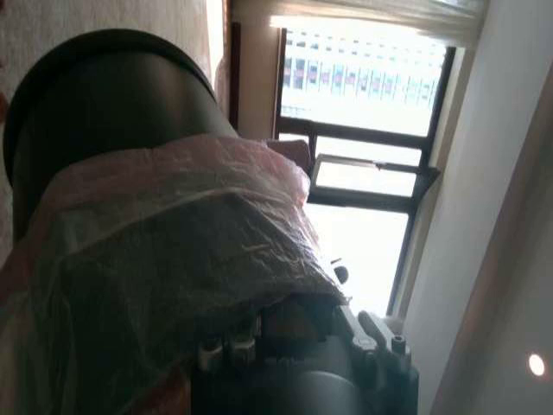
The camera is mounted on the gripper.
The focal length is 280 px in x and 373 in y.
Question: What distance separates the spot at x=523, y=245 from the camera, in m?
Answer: 2.155 meters

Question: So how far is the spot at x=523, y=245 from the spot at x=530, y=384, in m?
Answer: 0.761 meters

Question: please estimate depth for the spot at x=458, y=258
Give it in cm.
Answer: 259.4 centimeters

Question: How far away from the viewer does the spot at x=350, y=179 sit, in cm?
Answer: 329.4 centimeters

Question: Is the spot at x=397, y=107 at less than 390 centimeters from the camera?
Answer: yep

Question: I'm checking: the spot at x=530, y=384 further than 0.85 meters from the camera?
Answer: yep

